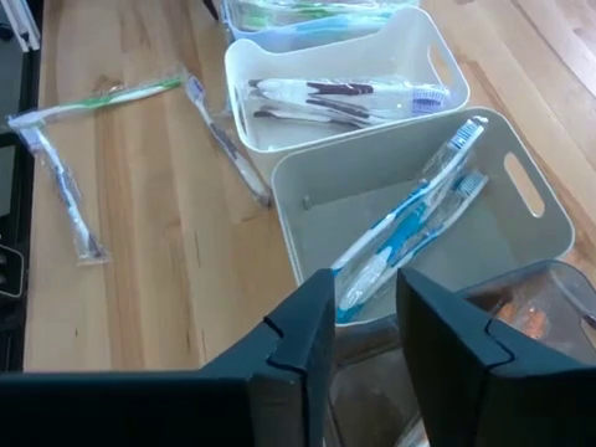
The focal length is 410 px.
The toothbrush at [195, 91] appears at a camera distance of forty-five centimetres.
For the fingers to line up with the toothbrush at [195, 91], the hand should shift seventeen centimetres to the left.
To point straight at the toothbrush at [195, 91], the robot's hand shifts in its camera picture up.
